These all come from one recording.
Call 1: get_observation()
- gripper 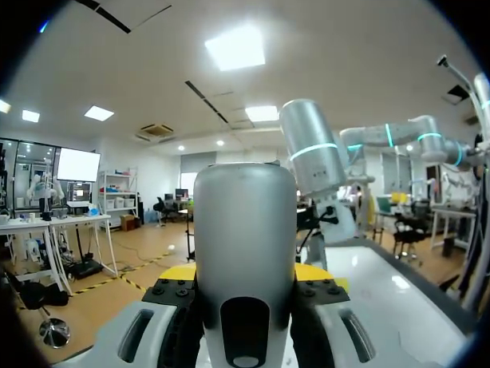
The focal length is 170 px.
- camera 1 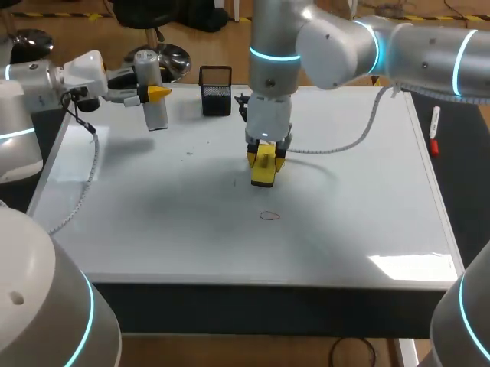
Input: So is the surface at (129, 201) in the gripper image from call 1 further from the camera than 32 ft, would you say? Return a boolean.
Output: false
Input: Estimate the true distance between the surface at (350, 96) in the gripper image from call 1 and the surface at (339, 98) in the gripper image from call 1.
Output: A string stretched from the surface at (350, 96) in the gripper image from call 1 to the surface at (339, 98) in the gripper image from call 1 would measure 0.7 ft.
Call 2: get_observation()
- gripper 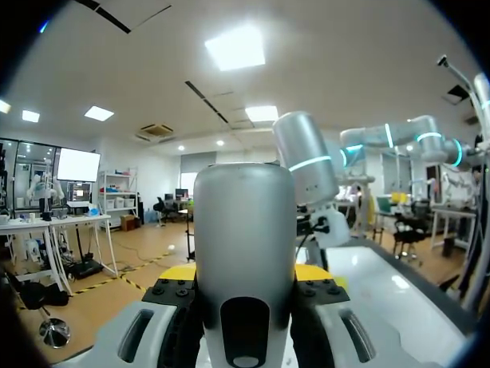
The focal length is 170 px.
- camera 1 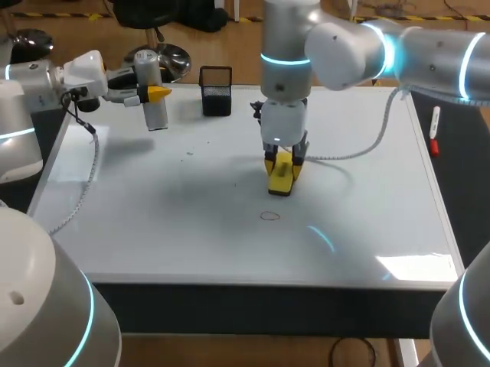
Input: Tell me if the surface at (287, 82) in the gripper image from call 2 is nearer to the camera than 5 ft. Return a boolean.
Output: false
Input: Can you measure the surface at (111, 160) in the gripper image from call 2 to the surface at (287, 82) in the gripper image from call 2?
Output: The 3D distance between the surface at (111, 160) in the gripper image from call 2 and the surface at (287, 82) in the gripper image from call 2 comes to 15.2 ft.
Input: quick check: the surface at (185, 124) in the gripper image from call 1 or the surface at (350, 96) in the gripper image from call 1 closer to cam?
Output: Of the surface at (185, 124) in the gripper image from call 1 and the surface at (350, 96) in the gripper image from call 1, the shallower in depth is the surface at (350, 96) in the gripper image from call 1.
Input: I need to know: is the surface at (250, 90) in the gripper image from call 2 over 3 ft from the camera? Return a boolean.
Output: true
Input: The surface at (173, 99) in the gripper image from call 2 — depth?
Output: The surface at (173, 99) in the gripper image from call 2 lies at roughly 8.3 ft from the camera.
